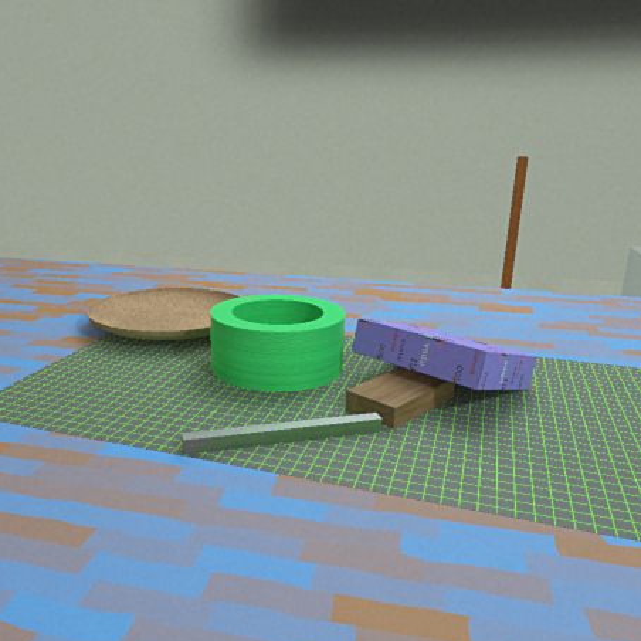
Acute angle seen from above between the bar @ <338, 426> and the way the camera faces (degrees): 71
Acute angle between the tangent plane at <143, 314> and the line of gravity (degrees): 88
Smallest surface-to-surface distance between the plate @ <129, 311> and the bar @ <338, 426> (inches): 7
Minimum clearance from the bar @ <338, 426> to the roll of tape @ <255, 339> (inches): 3
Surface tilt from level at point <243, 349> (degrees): 90
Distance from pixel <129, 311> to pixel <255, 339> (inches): 10
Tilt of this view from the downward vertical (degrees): 73
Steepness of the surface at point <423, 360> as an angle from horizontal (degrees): 74
